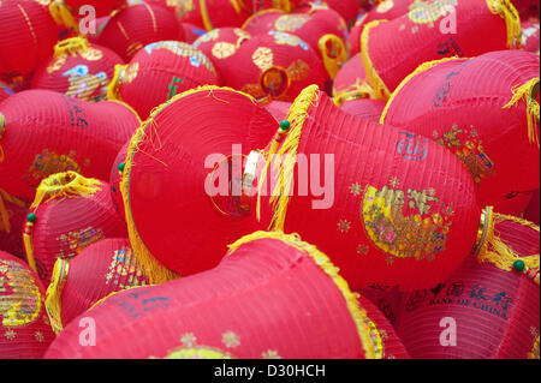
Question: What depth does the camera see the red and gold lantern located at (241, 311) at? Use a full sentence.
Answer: The red and gold lantern located at (241, 311) sits 96.5 centimeters from the camera.

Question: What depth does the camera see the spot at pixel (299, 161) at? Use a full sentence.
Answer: The spot at pixel (299, 161) sits 115.4 centimeters from the camera.

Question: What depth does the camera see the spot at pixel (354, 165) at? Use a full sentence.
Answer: The spot at pixel (354, 165) sits 118.2 centimeters from the camera.

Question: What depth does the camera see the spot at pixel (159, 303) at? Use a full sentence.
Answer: The spot at pixel (159, 303) sits 98.3 centimeters from the camera.

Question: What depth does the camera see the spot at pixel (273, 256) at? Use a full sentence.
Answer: The spot at pixel (273, 256) sits 103.5 centimeters from the camera.

